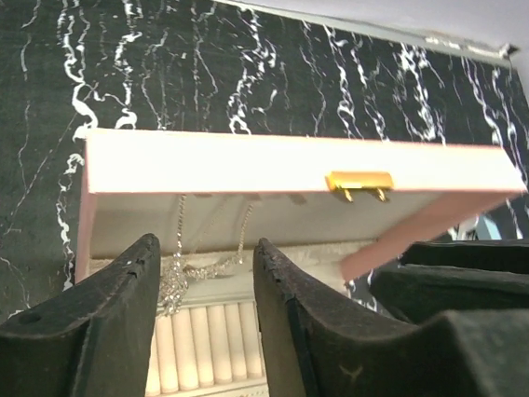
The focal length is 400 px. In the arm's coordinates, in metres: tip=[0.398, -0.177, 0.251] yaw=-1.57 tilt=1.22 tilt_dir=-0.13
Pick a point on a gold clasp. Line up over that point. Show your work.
Gold clasp: at (345, 182)
Going straight down, the gripper lands at: (115, 296)
Error right in the picture ≈ 0.058 m
Error up in the picture ≈ 0.029 m
Picture right, in the arm's axes = (cos(yaw), sin(yaw)) = (cos(-1.57), sin(-1.57)) = (0.001, -1.000)
Picture up, in the arm's axes = (-sin(yaw), cos(yaw)) = (1.000, 0.001)
Move = error right * picture right + error up * picture up = 0.058 * (0.001, -1.000) + 0.029 * (1.000, 0.001) = (0.029, -0.058) m
Target = tip + move = (0.398, -0.177) + (0.029, -0.058) = (0.427, -0.235) m
Distance to move = sqrt(0.029^2 + (-0.058)^2) = 0.065 m
Already lined up (within 0.02 m)? 0.065 >= 0.02, so no
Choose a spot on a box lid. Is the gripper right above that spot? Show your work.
Box lid: at (291, 175)
Going straight down, the gripper lands at: (115, 296)
Error right in the picture ≈ 0.036 m
Error up in the picture ≈ 0.030 m
Picture right, in the arm's axes = (cos(yaw), sin(yaw)) = (cos(-1.57), sin(-1.57)) = (0.001, -1.000)
Picture up, in the arm's axes = (-sin(yaw), cos(yaw)) = (1.000, 0.001)
Move = error right * picture right + error up * picture up = 0.036 * (0.001, -1.000) + 0.030 * (1.000, 0.001) = (0.030, -0.036) m
Target = tip + move = (0.398, -0.177) + (0.030, -0.036) = (0.428, -0.213) m
Distance to move = sqrt(0.030^2 + (-0.036)^2) = 0.047 m
Lined up (within 0.02 m)? 0.047 >= 0.02, so no
